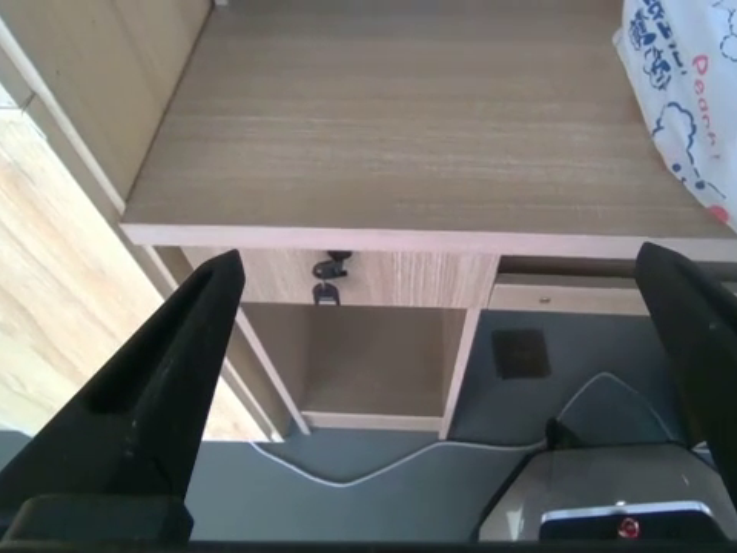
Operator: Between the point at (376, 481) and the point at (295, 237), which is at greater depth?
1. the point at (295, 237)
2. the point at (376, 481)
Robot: 2.
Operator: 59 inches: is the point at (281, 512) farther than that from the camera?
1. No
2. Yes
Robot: 1.
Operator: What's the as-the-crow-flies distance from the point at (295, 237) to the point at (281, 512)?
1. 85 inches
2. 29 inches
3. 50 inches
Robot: 2.
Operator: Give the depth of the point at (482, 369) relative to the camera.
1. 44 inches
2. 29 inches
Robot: 1.
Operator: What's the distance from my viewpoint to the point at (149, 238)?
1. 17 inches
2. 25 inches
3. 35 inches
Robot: 1.
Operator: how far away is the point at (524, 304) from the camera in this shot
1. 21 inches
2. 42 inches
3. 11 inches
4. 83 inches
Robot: 1.
